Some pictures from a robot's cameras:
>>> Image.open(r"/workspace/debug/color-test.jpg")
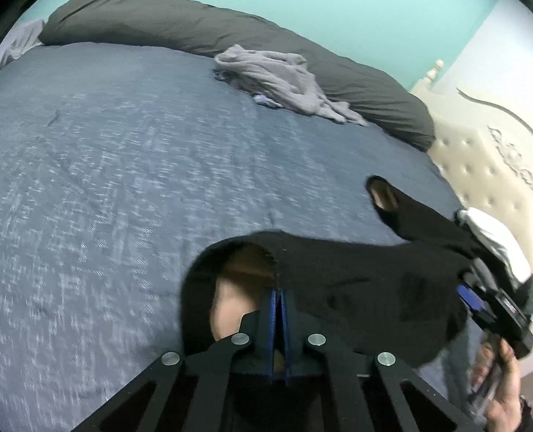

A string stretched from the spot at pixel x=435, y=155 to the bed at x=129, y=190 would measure 1.24 m.
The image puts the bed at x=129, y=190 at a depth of 0.20 m.
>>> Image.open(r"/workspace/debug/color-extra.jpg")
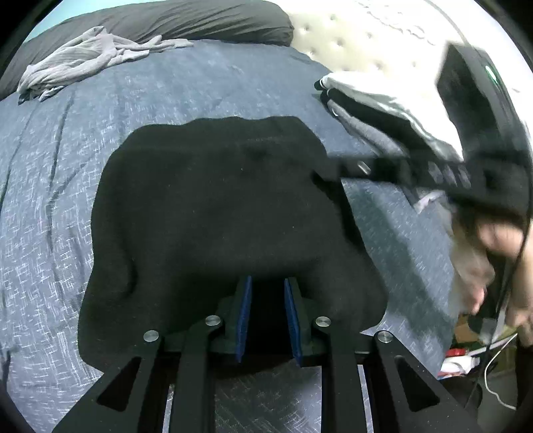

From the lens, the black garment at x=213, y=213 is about 0.13 m away.
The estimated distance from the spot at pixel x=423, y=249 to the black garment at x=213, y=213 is 0.35 m.
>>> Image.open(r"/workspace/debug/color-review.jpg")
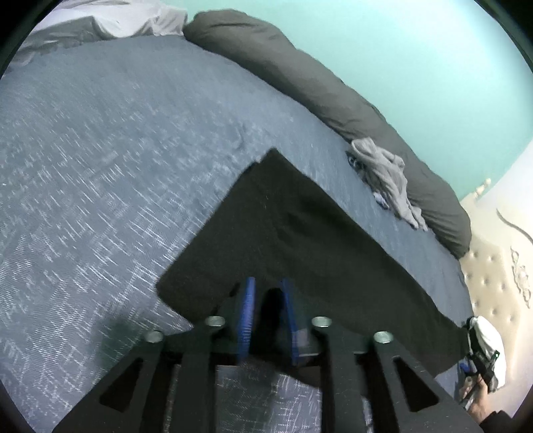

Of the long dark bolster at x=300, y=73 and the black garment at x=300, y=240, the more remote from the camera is the long dark bolster.
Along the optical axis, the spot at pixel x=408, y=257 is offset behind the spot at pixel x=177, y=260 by 0.30 m.
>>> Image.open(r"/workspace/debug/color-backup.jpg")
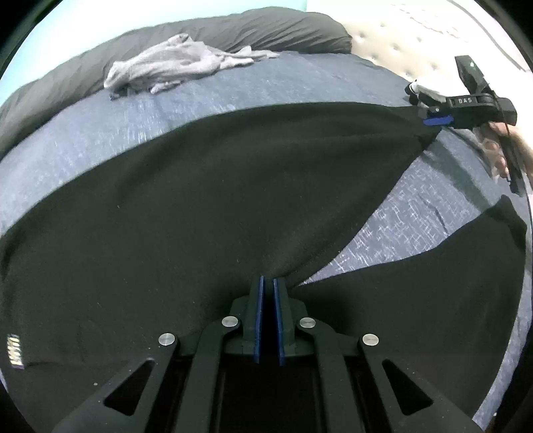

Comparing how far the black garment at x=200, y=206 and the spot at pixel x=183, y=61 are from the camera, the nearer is the black garment at x=200, y=206.
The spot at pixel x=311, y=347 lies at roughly 0.07 m from the camera.
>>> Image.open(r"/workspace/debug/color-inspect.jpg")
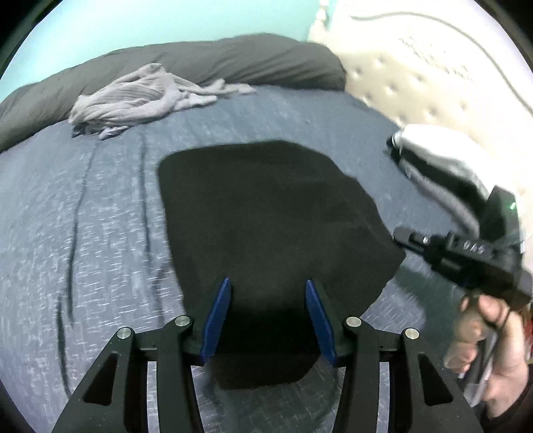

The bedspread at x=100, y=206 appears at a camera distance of 0.21 m.
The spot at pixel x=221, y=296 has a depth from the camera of 0.10 m.
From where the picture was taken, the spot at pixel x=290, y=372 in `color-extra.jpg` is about 0.14 m away.
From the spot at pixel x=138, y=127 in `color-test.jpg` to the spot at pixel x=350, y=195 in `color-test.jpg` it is 0.35 m.
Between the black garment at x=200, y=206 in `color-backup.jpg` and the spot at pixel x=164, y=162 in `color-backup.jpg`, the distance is 0.07 m.
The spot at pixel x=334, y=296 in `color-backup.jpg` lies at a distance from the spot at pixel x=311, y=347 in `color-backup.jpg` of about 0.07 m.
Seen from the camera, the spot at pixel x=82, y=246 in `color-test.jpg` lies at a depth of 0.14 m.
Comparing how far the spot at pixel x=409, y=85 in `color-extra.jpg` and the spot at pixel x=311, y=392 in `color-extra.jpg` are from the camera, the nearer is the spot at pixel x=311, y=392 in `color-extra.jpg`.
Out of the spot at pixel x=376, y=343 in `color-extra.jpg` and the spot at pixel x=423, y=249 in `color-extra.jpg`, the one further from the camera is the spot at pixel x=423, y=249 in `color-extra.jpg`.
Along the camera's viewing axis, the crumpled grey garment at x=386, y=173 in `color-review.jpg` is 0.50 m out.
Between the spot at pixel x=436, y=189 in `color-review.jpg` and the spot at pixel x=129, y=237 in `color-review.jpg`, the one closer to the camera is the spot at pixel x=129, y=237 in `color-review.jpg`.
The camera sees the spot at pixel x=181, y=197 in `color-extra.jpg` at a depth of 0.13 m.
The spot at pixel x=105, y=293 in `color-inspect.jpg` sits 0.15 m from the camera.
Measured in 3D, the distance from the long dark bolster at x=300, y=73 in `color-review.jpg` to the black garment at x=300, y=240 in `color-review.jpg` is 0.66 m.
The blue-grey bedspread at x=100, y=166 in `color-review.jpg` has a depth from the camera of 0.14 m.
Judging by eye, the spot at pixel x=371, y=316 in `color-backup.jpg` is 0.12 m from the camera.
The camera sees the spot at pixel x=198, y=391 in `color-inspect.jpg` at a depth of 0.13 m.
